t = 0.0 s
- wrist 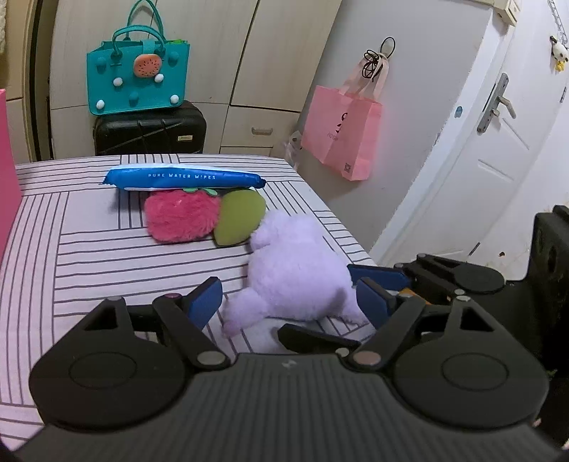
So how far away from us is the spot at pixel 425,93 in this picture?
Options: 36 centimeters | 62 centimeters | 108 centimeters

62 centimeters

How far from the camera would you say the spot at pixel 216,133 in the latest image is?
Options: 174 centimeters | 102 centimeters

102 centimeters

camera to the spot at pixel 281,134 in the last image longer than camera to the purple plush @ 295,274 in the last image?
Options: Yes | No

Yes

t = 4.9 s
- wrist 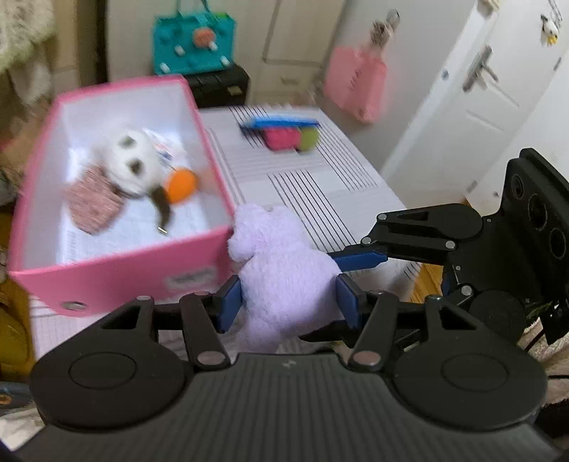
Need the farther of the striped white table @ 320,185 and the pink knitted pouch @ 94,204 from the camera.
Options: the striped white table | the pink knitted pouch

the striped white table

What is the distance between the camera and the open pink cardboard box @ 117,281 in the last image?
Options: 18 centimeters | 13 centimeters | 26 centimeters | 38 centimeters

18 centimeters

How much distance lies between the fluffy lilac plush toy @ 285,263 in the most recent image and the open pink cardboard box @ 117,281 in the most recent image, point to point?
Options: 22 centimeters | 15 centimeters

15 centimeters

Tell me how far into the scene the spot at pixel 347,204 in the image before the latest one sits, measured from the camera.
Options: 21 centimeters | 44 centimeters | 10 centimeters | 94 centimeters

94 centimeters

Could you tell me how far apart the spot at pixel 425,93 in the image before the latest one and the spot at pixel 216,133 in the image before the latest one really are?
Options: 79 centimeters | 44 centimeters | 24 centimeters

79 centimeters

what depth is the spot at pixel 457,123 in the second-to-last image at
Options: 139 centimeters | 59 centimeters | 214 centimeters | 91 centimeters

59 centimeters

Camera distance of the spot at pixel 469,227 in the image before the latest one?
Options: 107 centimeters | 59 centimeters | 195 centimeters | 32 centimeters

107 centimeters

